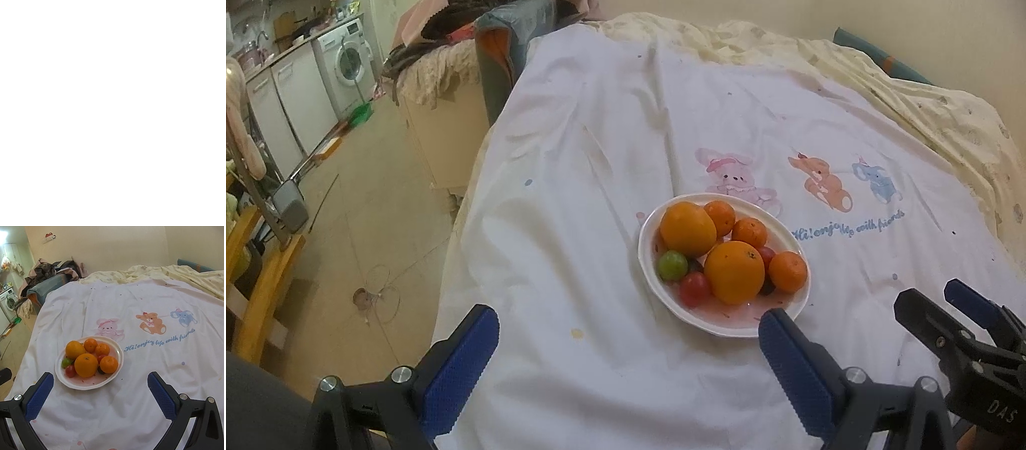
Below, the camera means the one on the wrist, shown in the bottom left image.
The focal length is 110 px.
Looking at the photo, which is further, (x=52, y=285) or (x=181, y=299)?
(x=52, y=285)

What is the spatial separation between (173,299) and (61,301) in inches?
25.16

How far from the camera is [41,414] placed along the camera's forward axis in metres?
0.191

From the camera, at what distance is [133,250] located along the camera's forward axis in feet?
4.235

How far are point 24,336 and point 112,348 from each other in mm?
1737

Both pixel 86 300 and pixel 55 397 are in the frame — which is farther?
pixel 86 300

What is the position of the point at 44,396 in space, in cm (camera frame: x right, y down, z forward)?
(-5.9, 5.2, 7.9)

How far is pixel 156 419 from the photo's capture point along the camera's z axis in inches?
6.84

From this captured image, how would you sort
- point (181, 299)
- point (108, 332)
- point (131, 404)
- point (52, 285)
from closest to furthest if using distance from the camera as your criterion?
point (131, 404), point (108, 332), point (181, 299), point (52, 285)

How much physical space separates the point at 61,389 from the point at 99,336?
20.7 centimetres

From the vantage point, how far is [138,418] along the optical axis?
0.601ft

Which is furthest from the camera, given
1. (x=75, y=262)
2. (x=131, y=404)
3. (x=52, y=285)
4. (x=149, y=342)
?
(x=75, y=262)

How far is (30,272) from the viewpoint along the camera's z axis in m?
0.821

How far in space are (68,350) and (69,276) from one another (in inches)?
34.47

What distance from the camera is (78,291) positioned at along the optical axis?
72.8 centimetres

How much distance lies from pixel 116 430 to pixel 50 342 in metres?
0.371

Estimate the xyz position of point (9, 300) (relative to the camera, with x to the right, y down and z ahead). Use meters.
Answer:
(-2.364, -0.919, 1.777)

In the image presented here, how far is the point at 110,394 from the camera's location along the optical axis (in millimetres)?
246

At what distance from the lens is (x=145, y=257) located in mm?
1353

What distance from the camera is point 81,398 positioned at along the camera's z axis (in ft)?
0.790

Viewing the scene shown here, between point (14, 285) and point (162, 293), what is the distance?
10.460 feet

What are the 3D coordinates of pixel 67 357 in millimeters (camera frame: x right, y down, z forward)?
(-131, 59, 318)
